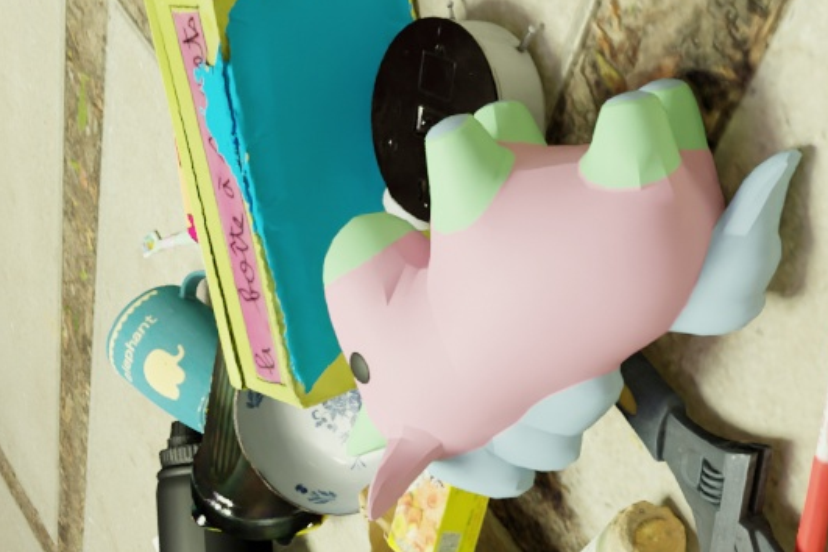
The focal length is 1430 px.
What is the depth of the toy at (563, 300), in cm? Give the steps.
Edges: (322, 270), (777, 270)
Physical size ≈ 19.2 cm
Apparent size = 777 - 322 = 455 px
Depth = focal length · physical size / apparent size = 1430 · 19.2 / 455 = 60.3 cm
